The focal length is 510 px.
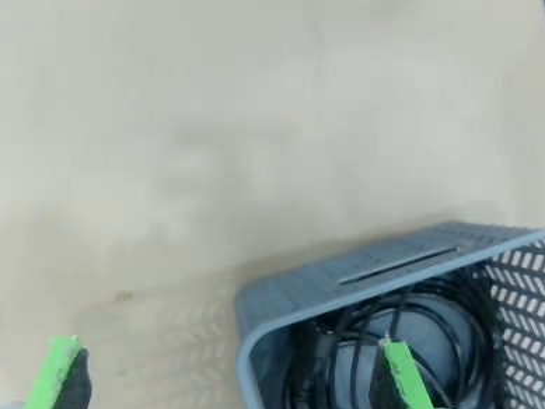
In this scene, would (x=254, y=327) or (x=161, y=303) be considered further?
(x=161, y=303)

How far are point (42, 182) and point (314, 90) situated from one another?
0.680ft

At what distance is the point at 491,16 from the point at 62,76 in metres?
0.344

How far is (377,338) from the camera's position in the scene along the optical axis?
0.379 meters

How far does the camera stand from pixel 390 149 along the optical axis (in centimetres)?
37.9

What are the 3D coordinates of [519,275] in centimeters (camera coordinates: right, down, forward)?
(18.2, 5.2, 34.6)

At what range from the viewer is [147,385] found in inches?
14.24

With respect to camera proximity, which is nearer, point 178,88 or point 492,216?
point 178,88

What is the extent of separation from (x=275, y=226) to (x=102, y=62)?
0.562 ft

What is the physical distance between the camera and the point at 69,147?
0.341 m

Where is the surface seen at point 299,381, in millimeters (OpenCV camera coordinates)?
(19, 126, 349)

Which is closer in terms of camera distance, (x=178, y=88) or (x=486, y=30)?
(x=178, y=88)

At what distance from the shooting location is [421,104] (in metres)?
0.381

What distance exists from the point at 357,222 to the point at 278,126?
3.64 inches

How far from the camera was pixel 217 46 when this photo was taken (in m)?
0.353

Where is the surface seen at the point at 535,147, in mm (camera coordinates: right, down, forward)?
(228, -50, 402)

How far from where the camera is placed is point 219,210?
1.187 ft

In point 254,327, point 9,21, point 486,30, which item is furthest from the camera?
point 486,30

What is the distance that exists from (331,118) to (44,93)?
210mm

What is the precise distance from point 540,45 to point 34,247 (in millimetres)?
446

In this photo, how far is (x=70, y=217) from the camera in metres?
0.345

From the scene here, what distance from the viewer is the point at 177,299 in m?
0.361

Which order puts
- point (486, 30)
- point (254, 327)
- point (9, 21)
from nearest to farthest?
point (254, 327), point (9, 21), point (486, 30)
